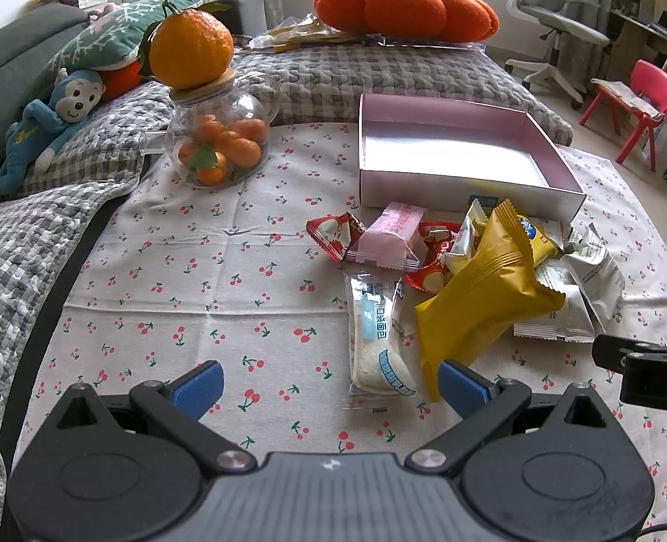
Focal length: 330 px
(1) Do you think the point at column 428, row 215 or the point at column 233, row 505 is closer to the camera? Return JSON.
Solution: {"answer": "point at column 233, row 505"}
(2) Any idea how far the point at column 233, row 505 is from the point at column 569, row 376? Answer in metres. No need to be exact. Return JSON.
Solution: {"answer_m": 0.27}
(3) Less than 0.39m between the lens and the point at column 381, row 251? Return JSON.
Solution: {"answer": true}
